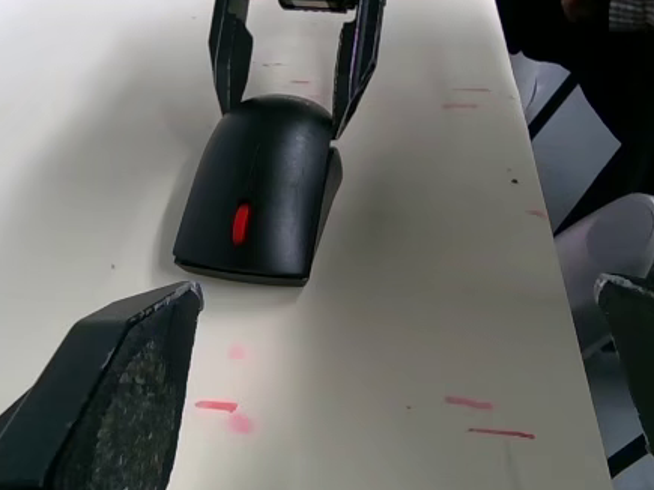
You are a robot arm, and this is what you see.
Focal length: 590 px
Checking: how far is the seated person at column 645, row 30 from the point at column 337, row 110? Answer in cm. That's roughly 78.8 cm.
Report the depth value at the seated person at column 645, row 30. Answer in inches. Looks like 33.5 in.
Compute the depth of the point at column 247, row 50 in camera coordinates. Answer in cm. It's about 28.9 cm away.
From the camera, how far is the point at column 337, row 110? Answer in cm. It's roughly 27.0 cm from the lens.
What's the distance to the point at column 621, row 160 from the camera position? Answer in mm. Around 839 mm.
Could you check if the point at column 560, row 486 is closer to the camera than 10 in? Yes
